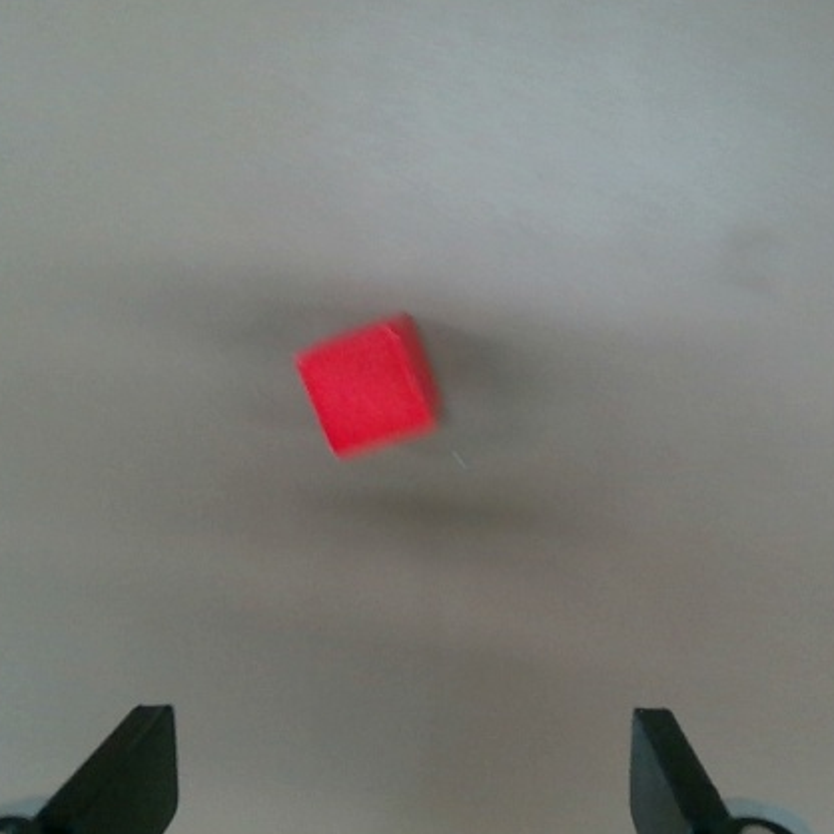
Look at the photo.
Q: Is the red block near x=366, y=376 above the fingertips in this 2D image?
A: yes
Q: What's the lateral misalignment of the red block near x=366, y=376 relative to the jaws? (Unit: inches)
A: 1.1 inches left
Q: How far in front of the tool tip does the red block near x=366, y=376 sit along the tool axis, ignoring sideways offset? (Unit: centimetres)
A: 18.0 centimetres
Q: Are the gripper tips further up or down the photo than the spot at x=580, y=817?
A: up
